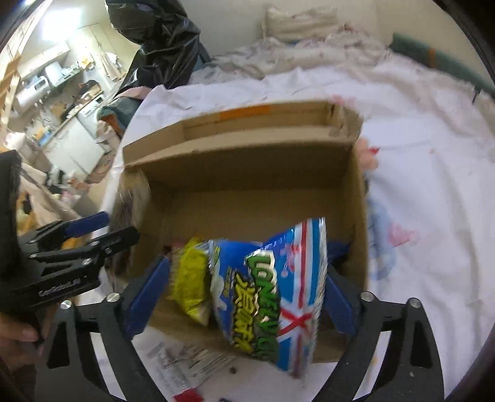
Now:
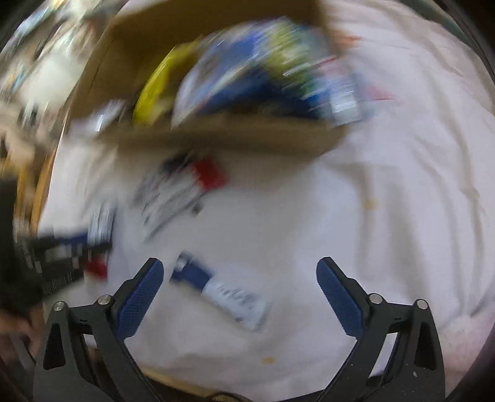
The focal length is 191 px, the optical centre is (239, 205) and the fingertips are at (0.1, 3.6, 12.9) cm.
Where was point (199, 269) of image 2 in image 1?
out of view
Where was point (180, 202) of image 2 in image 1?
[220, 363]
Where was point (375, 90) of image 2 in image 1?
[394, 232]
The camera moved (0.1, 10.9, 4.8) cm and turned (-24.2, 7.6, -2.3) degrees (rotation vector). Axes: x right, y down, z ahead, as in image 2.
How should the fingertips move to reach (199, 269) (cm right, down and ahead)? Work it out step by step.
Same point in image 1: out of view, so can't triangulate
Depth: about 15.6 cm
Right of the camera: about -3.5 cm
Down from the camera: about 5.5 cm
From the fingertips = (right, down, depth) - fingertips = (-3.5, 5.5, 15.6) - (0.1, 3.6, 12.9) = (-3.6, 1.9, 2.7) cm
Between the fingers? no
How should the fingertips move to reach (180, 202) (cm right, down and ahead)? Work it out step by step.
Same point in image 1: (220, 363)
Lens distortion: too large to triangulate
Depth: about 17.9 cm
Right of the camera: about -5.8 cm
Down from the camera: about -0.3 cm
From the fingertips = (right, down, depth) - fingertips = (-5.8, -0.3, 17.9) - (0.1, 3.6, 12.9) = (-5.9, -3.9, 5.0) cm
Between the fingers? no
